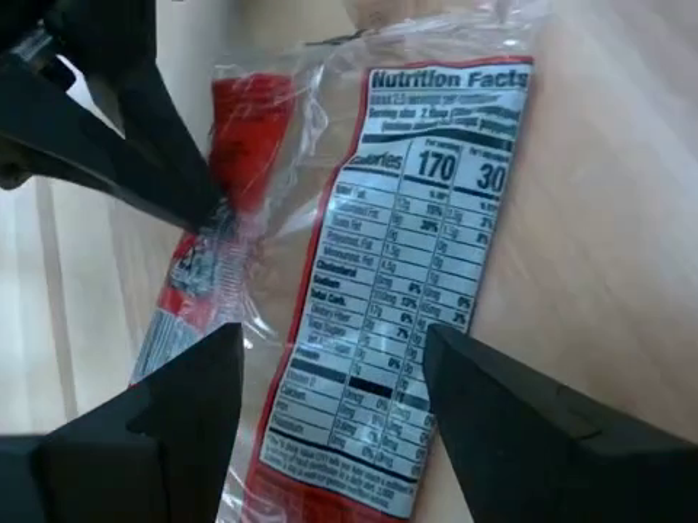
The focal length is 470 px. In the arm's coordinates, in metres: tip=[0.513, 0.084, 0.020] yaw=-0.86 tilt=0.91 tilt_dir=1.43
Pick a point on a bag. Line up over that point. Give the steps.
Bag: at (367, 130)
Going straight down, the gripper lands at: (366, 347)
Offset right in the picture ≈ 0.004 m
Offset up in the picture ≈ 0.060 m
Picture right, in the arm's axes = (cos(yaw), sin(yaw)) = (cos(-0.86), sin(-0.86)) = (0.652, -0.758)
Picture up, in the arm's axes = (-sin(yaw), cos(yaw)) = (0.758, 0.652)
Move = offset right × picture right + offset up × picture up = 0.004 × (0.652, -0.758) + 0.060 × (0.758, 0.652) = (0.048, 0.036) m
Target = tip + move = (0.513, 0.084) + (0.048, 0.036) = (0.561, 0.120) m
Distance to move = √(0.048² + 0.036²) = 0.060 m
Lined up to begin with (within 0.02 m)? 0.060 ≥ 0.02, so no
